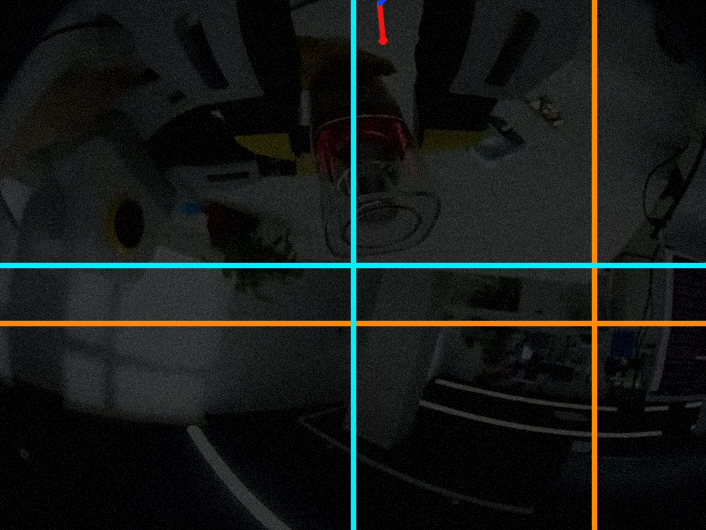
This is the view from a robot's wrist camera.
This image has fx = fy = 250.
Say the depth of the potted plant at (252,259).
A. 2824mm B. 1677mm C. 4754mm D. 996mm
D. 996mm
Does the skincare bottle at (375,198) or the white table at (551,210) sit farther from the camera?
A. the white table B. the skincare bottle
A. the white table
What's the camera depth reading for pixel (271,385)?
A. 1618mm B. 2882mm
B. 2882mm
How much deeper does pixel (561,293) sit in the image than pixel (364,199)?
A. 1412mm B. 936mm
A. 1412mm
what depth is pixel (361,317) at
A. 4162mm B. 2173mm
A. 4162mm
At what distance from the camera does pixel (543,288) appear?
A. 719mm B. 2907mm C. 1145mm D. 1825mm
D. 1825mm
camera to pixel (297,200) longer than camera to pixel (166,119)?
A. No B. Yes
B. Yes
